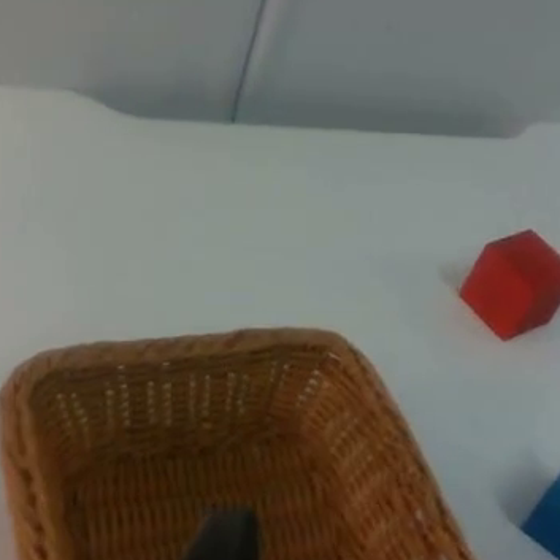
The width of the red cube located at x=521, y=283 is 6.7 centimeters.
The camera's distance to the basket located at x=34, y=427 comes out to 43.7 centimeters.
